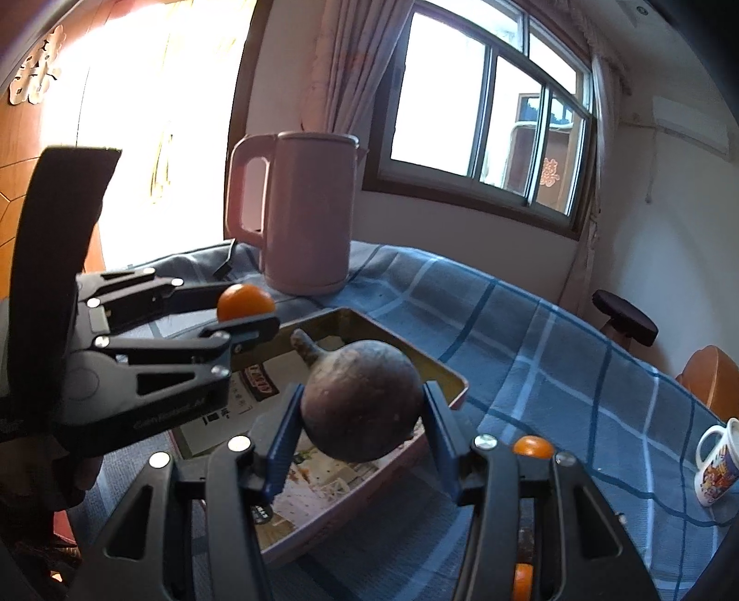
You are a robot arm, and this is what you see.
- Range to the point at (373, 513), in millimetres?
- 150 mm
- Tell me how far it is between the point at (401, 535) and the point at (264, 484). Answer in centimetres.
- 12.6 cm
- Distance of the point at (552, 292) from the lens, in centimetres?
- 192.4 cm
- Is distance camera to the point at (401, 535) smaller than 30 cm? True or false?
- true
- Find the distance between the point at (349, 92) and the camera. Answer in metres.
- 0.749 m
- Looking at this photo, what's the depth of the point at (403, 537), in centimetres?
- 13.5 cm
